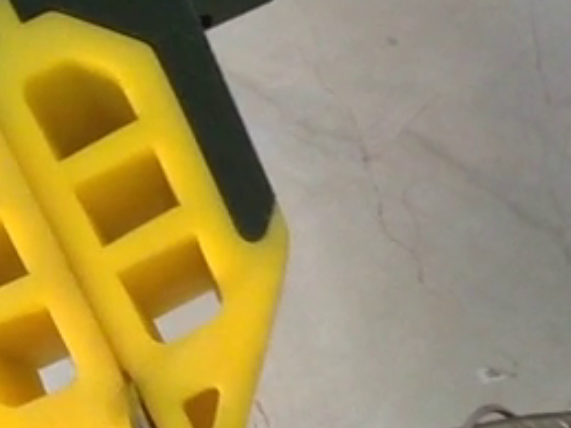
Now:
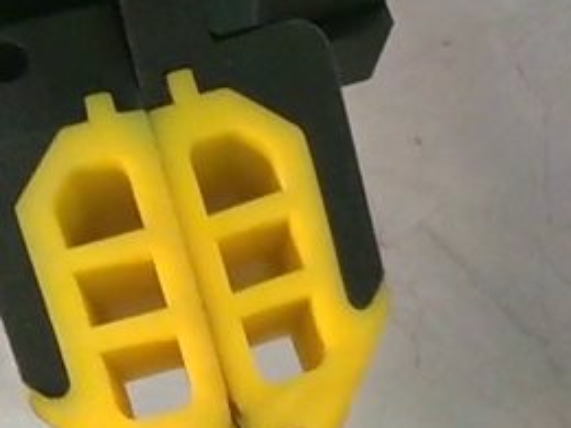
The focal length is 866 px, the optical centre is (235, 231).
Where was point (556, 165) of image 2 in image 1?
[548, 39]
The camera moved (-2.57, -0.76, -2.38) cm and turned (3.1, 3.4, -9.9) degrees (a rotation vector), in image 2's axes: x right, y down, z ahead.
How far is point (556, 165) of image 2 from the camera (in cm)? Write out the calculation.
In image 1: (548, 39)
Lens distortion: small
Without the rotation = (548, 39) rotated by (-3.1, -3.4, 9.9) degrees = (512, 141)
Shift in x = 512 - 556 = -44 px
Pixels from centre = 512 - 235 = 277 px
Depth = (focal length * move right - pixels from centre * move ahead) / shift = (866 * (-2.57) - 277 * (-2.38)) / (-44) = (-2225.62 - (-659.26)) / (-44) = -1566.36 / (-44) = 35.6 cm
